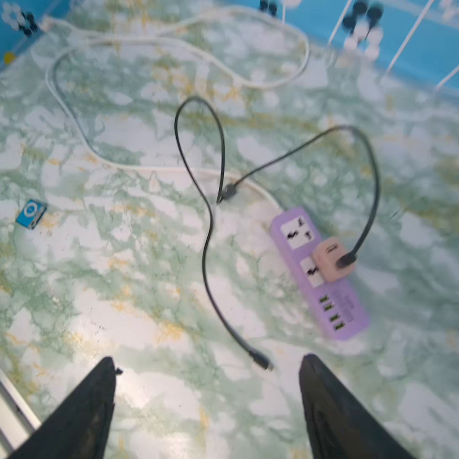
**Question:** How long is a straight line from the fingertips to the purple power strip at [332, 298]?
**Answer:** I estimate 27.1 cm.

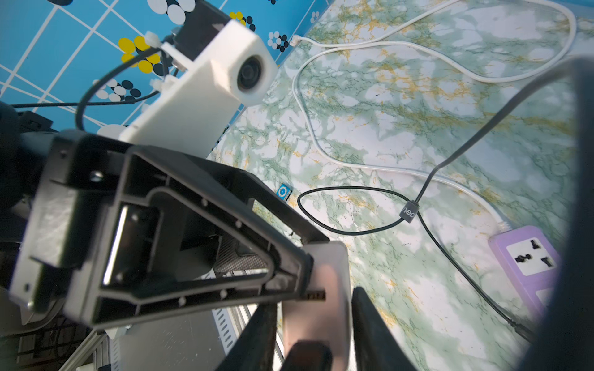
**Question:** How long is a straight line from the fingertips to the purple power strip at [529, 259]?
**Answer:** I estimate 30.4 cm.

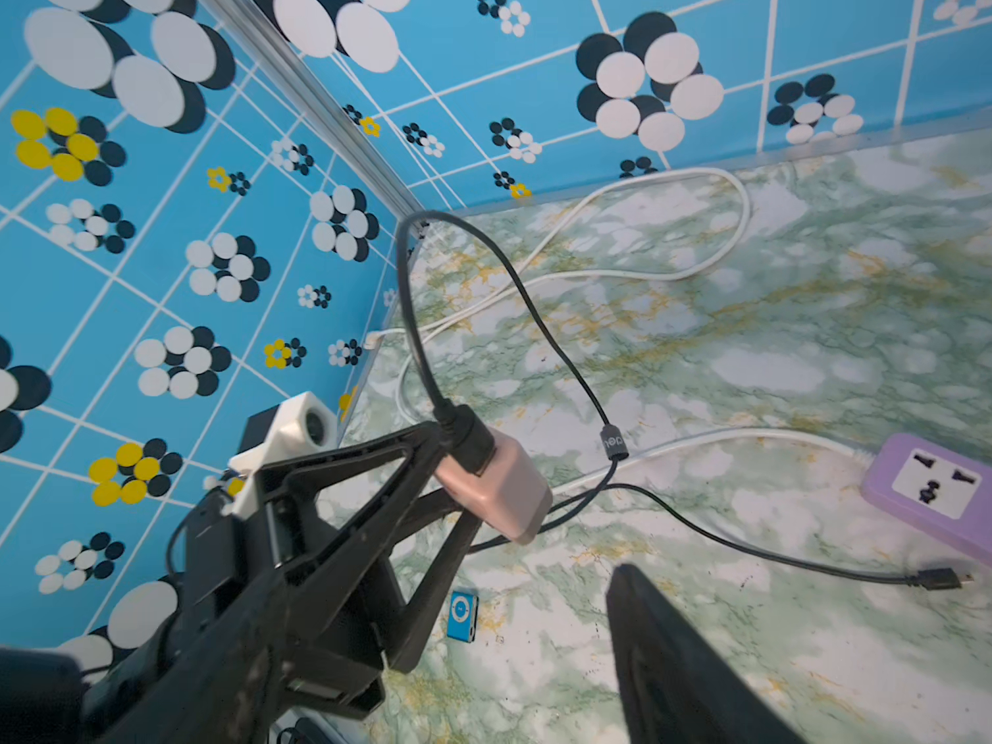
**Question:** How long is a straight line from the fingertips to the purple power strip at [931, 471]?
**Answer:** I estimate 39.9 cm.

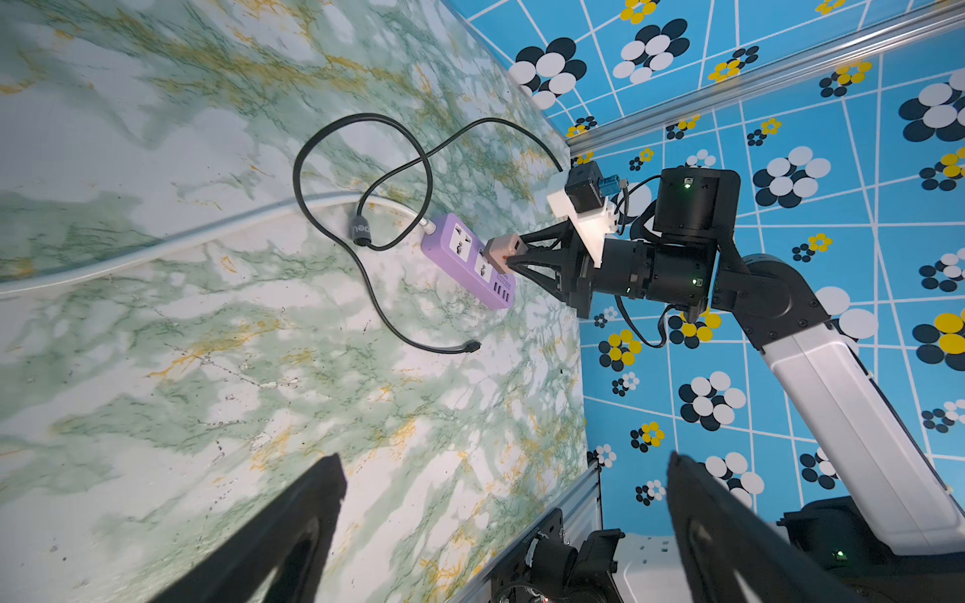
**Question:** How long is a straight line from the fingertips to the purple power strip at [454, 247]?
**Answer:** I estimate 31.4 cm.

